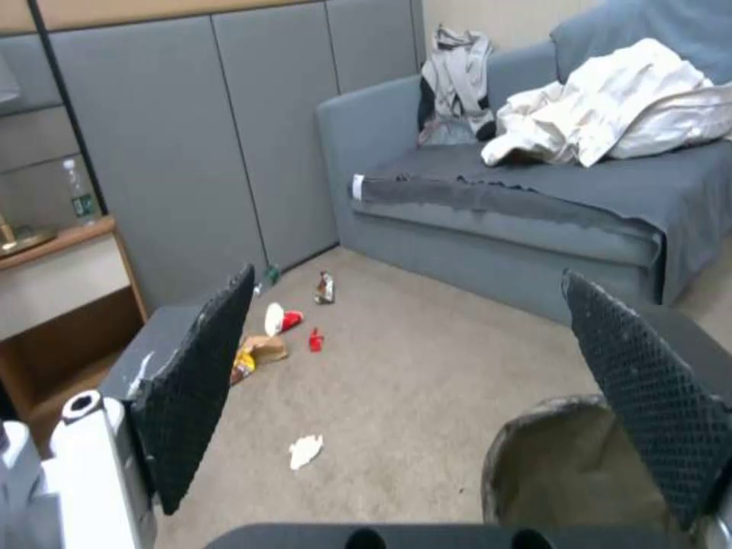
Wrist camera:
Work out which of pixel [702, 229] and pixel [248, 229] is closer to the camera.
pixel [702, 229]
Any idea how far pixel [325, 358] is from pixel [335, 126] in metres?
0.89
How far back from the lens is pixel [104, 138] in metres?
1.42
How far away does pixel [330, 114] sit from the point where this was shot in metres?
1.72
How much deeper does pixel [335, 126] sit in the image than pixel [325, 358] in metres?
0.52
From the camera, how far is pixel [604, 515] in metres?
0.47
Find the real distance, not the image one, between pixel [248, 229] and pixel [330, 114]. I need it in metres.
0.56
